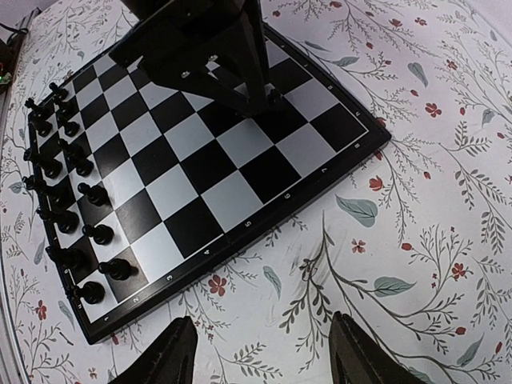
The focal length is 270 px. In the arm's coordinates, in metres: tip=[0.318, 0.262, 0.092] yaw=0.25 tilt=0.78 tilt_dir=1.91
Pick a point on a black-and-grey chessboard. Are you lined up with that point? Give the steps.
Black-and-grey chessboard: pixel (200, 179)
Spot straight below the gripper: (272, 308)
Error right in the image: about -0.046 m
Error up in the image: about 0.089 m
Image right, in the arm's axes = (cos(yaw), sin(yaw)) = (cos(0.25), sin(0.25)) = (0.969, 0.247)
Image up, in the arm's axes = (-sin(yaw), cos(yaw)) = (-0.247, 0.969)
Move = error right * image right + error up * image up = -0.046 * (0.969, 0.247) + 0.089 * (-0.247, 0.969) = (-0.067, 0.075) m
Goal = tip + move = (0.318, 0.262) + (-0.067, 0.075) = (0.251, 0.337) m
Distance to move = sqrt((-0.067)^2 + 0.075^2) = 0.101 m
Lined up (within 0.02 m)? 0.101 >= 0.02, so no
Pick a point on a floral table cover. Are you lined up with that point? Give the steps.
Floral table cover: pixel (402, 248)
Spot straight below the gripper: (272, 308)
Error right in the image: about 0.097 m
Error up in the image: about 0.035 m
Image right, in the arm's axes = (cos(yaw), sin(yaw)) = (cos(0.25), sin(0.25)) = (0.969, 0.247)
Image up, in the arm's axes = (-sin(yaw), cos(yaw)) = (-0.247, 0.969)
Move = error right * image right + error up * image up = 0.097 * (0.969, 0.247) + 0.035 * (-0.247, 0.969) = (0.085, 0.058) m
Goal = tip + move = (0.318, 0.262) + (0.085, 0.058) = (0.403, 0.320) m
Distance to move = sqrt(0.085^2 + 0.058^2) = 0.103 m
Lined up (within 0.02 m)? 0.103 >= 0.02, so no
